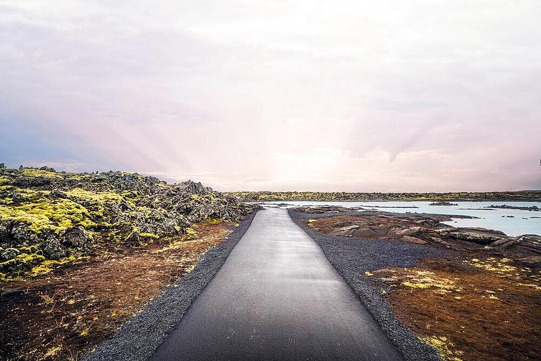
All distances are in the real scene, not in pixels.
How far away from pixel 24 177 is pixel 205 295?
123 feet

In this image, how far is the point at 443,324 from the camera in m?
8.66

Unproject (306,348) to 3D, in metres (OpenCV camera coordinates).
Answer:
(1.05, 4.90, 6.95)

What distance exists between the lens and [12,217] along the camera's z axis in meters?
16.2

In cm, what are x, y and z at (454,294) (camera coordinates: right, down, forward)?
(897, 553, 1163)

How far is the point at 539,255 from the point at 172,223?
108 ft

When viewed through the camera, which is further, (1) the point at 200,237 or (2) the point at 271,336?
(1) the point at 200,237

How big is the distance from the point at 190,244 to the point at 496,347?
804 inches

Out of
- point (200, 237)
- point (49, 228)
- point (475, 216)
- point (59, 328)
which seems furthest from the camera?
point (475, 216)

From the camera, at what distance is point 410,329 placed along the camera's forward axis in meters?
8.23

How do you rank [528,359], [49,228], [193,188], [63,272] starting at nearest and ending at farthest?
[528,359], [63,272], [49,228], [193,188]

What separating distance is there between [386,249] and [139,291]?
19754 mm

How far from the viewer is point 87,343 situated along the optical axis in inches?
285

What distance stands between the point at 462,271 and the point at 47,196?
35147 millimetres

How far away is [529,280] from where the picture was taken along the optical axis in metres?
14.0

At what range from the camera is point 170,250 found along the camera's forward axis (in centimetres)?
1933

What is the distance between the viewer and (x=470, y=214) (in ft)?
216

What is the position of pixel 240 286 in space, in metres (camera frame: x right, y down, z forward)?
(-1.49, 5.22, 11.82)

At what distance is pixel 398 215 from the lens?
56000 millimetres

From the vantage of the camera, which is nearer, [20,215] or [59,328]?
[59,328]

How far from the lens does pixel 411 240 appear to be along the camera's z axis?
25.8 m

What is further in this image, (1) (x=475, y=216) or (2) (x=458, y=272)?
(1) (x=475, y=216)

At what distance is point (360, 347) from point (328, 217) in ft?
148
